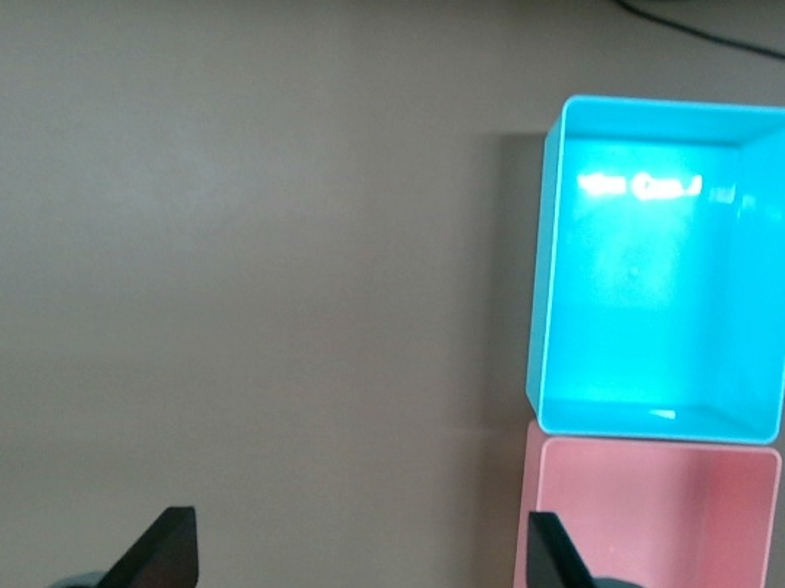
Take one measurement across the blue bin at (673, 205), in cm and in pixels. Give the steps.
True size ≈ 32.4 cm
Edge pixels: (658, 436), (683, 102)
Size in pixels = √((683 - 658)² + (436 - 102)²) = 335 px
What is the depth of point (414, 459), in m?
0.656
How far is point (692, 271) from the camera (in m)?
0.635
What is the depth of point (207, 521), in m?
0.663
